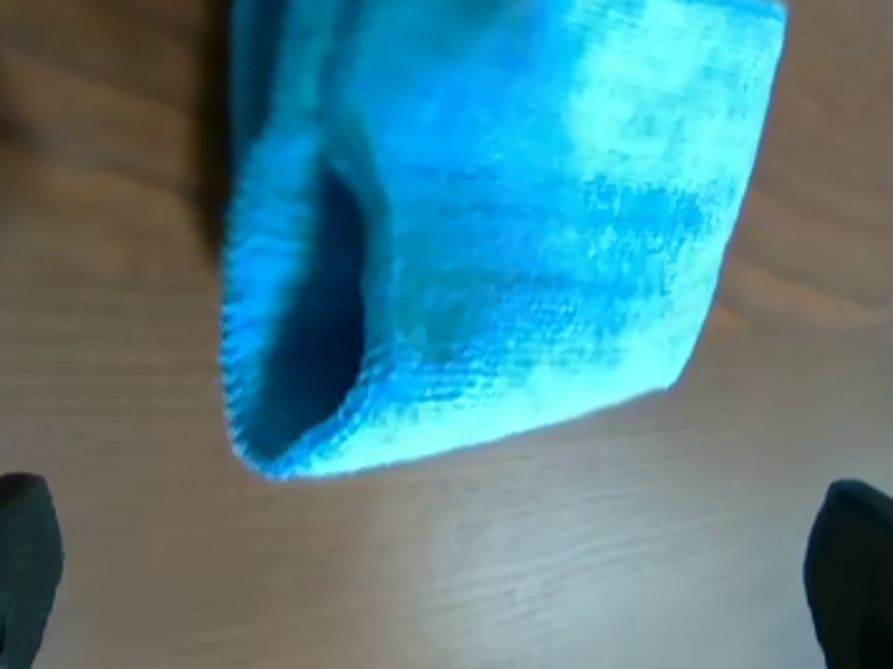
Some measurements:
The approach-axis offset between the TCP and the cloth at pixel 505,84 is 3 inches.
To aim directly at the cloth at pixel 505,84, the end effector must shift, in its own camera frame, up.
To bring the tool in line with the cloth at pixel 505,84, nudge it right.
